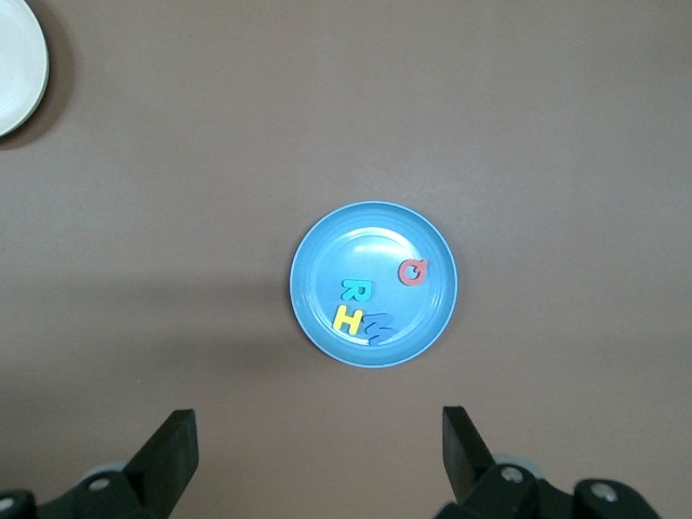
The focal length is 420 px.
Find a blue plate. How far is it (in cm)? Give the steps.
Location: (373, 270)
Endpoints: (314, 225), (431, 342)
Span in the image = sqrt((431 - 314)**2 + (342 - 225)**2) = 165 px
True span ~ 19.6 cm
Depth = focal length * true span / span in the image = 420 * 19.6 / 165 = 49.9 cm
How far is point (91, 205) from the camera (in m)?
0.506
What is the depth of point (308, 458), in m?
0.525
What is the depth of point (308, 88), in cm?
50.4
